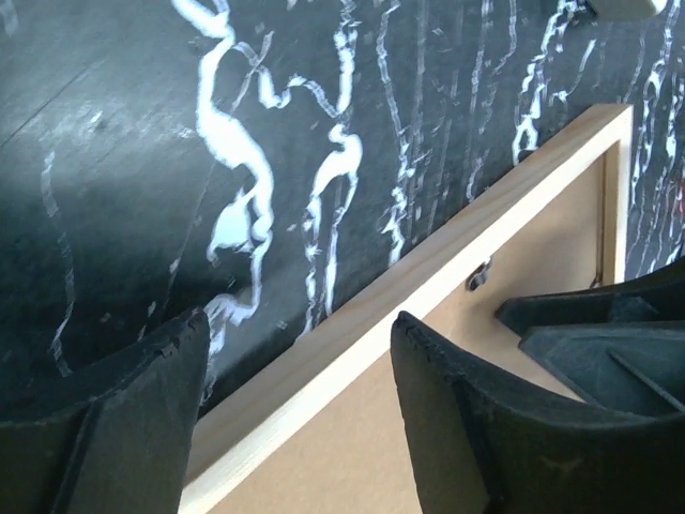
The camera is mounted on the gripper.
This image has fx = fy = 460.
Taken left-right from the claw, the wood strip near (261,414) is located 12 millimetres left.
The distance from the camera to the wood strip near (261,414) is 154 millimetres.
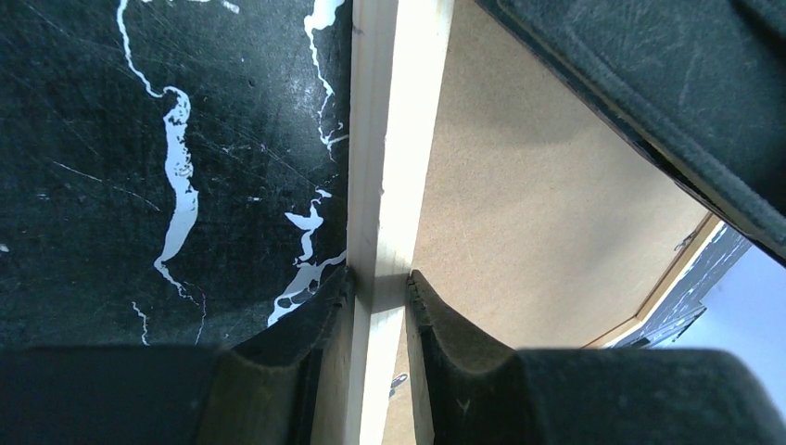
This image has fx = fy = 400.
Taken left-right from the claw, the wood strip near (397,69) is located 5 millimetres right.
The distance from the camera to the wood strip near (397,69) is 93 millimetres.
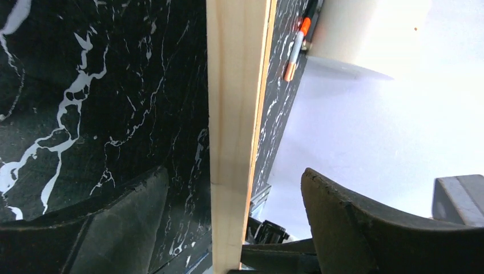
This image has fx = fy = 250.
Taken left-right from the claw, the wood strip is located 3 millimetres right.
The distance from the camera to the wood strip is 87 millimetres.
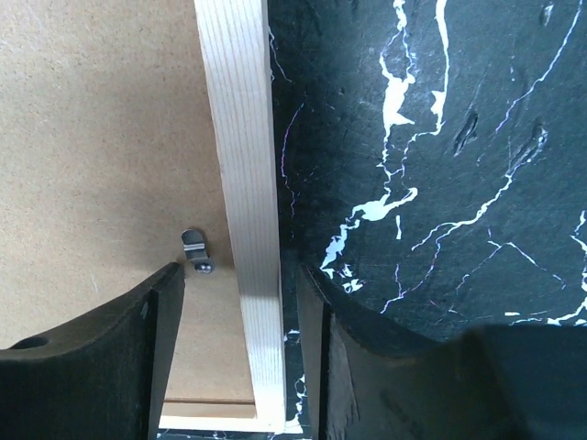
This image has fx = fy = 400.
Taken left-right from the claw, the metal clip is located 15 millimetres left.
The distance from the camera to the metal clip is 144 millimetres.
